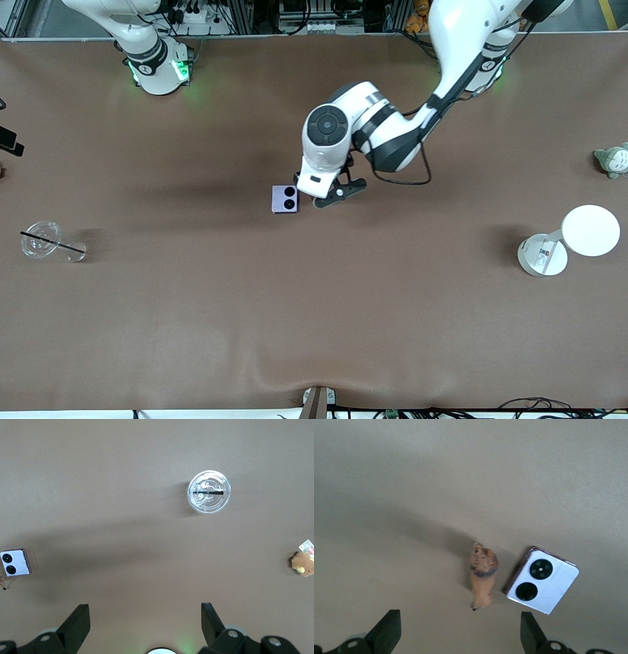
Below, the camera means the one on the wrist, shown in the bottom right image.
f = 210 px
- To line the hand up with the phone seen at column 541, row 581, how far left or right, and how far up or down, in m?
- right 0.103 meters / up 0.005 meters
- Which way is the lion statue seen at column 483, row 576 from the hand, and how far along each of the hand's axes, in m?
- right 0.021 meters / up 0.023 meters / forward 0.069 meters
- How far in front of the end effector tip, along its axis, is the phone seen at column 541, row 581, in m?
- 0.115 meters
